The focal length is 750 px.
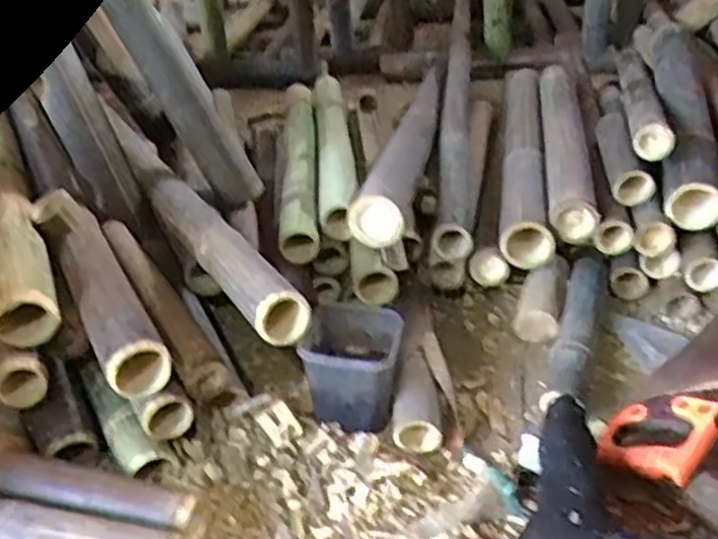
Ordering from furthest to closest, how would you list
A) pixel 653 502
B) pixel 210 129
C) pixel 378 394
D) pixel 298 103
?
pixel 298 103
pixel 210 129
pixel 378 394
pixel 653 502

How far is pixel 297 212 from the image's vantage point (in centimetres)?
110.2

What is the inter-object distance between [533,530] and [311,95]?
1061mm

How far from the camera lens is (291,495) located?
2.726 ft

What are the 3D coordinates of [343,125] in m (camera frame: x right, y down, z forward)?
(-0.028, -0.268, 1.396)

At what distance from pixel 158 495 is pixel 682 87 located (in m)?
1.006

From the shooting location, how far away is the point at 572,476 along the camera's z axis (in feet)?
2.412

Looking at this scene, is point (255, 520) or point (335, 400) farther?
point (335, 400)

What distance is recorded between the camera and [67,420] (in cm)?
90.3

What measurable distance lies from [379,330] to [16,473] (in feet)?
1.427

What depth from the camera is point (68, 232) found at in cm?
101.5

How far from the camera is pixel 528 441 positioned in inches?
34.24

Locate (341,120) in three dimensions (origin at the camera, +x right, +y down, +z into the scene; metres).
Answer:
(-0.033, -0.283, 1.419)

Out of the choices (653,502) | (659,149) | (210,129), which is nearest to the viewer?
(653,502)

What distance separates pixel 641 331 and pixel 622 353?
0.153ft

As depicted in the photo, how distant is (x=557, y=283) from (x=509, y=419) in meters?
0.226

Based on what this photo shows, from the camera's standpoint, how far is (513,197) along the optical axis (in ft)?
3.558

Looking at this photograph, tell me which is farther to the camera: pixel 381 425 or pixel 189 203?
pixel 189 203

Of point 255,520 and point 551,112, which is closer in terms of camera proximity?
point 255,520

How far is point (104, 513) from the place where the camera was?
75.3 cm

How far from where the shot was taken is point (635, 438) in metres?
0.855

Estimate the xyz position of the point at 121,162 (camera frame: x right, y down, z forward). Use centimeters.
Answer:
(-35.6, -16.0, 112.3)
